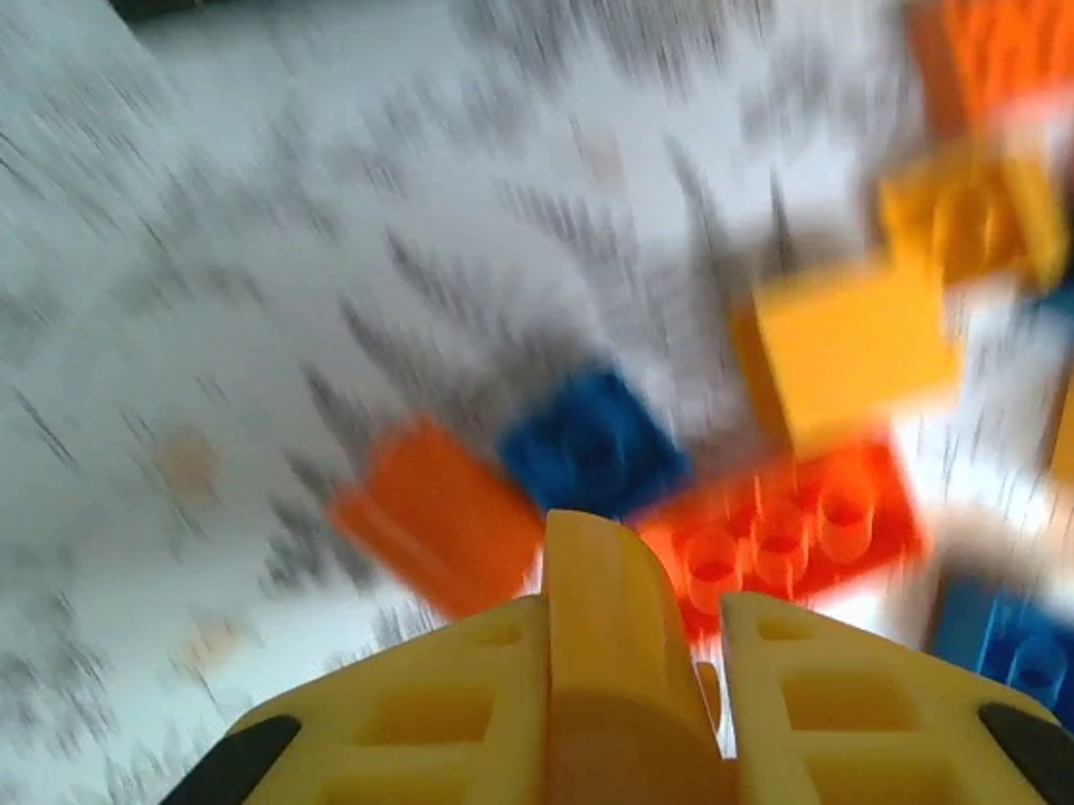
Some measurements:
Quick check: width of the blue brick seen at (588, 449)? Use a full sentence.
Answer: To fit around the blue brick seen at (588, 449), the fingers should spread 31 mm.
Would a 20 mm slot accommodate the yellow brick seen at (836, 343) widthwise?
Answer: no
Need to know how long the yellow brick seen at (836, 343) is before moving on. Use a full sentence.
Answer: The true length of the yellow brick seen at (836, 343), not its pixel size, is 46 mm.
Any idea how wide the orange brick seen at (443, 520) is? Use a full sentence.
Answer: From the image, the width of the orange brick seen at (443, 520) is estimated at 29 mm.
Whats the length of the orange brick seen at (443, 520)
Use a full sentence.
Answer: The actual length of the orange brick seen at (443, 520) is close to 42 mm.
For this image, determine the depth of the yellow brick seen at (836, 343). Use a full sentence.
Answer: The yellow brick seen at (836, 343) lies at roughly 157 mm from the camera.
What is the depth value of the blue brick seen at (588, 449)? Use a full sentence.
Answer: From where the picture was taken, the blue brick seen at (588, 449) is about 166 mm away.
